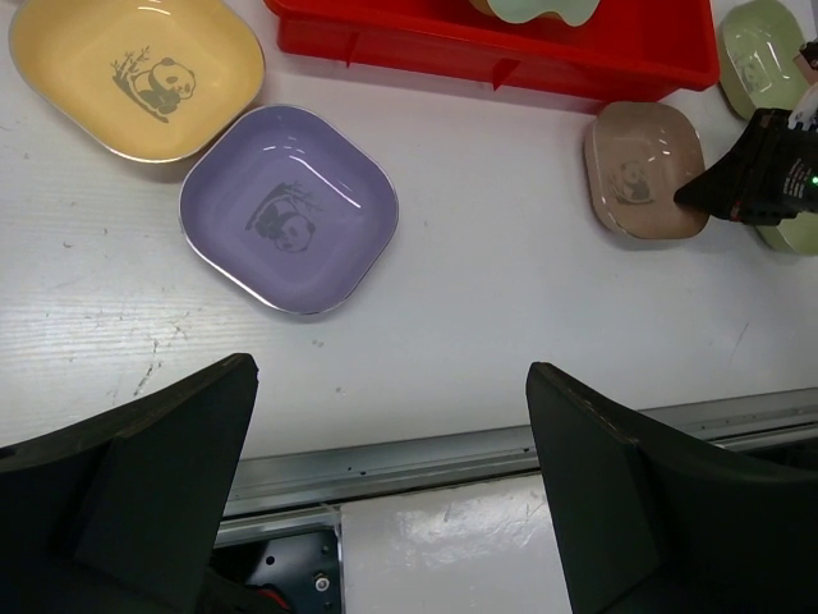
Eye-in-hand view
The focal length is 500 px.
Left or right in the image: which way should the lavender plate seen at (288, 207) be moved to line up with the gripper?
Answer: right
In this photo, with respect to the lavender plate seen at (288, 207), does the yellow plate seen at (151, 76) appear left or right?
Answer: left
Compared with the yellow plate seen at (151, 76), is the red plastic bin seen at (476, 44) on the right or the left in the picture?
Answer: right
would the gripper's fingertips end up short of the lavender plate seen at (288, 207) after going 490 millimeters forward?
Answer: no
Does the lavender plate seen at (288, 207) need to move down or up in the image so that it reaches the yellow plate seen at (151, 76)?
Answer: up
On the screen, to get to the lavender plate seen at (288, 207), which vertical direction does the red plastic bin seen at (476, 44) need to take?
Answer: down
